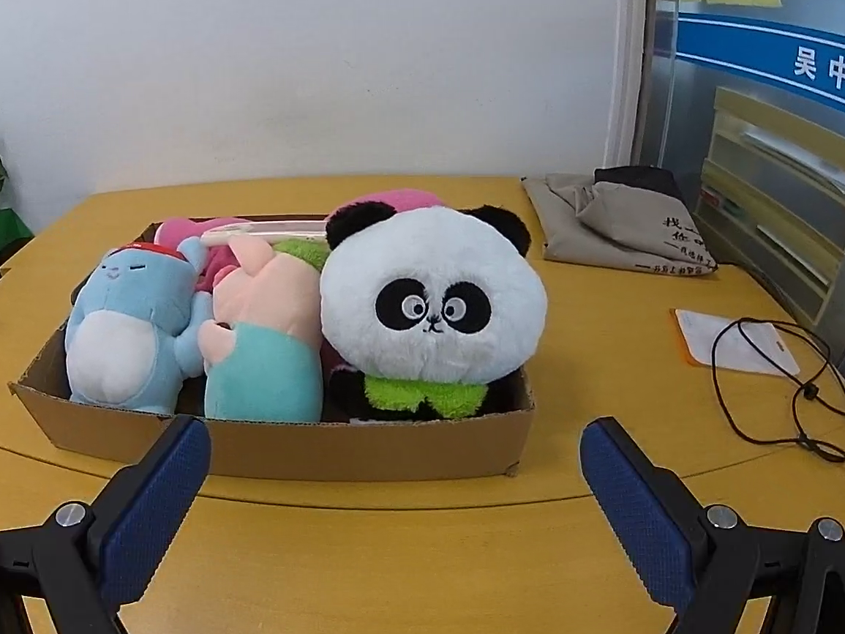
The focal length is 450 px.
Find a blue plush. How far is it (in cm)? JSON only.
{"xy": [131, 336], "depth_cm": 33.3}
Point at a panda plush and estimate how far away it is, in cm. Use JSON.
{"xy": [432, 299], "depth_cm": 28.8}
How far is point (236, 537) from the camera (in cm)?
28.7
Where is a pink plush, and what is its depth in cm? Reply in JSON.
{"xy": [175, 227], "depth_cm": 47.9}
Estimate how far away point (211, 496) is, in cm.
31.6
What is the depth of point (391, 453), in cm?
30.6
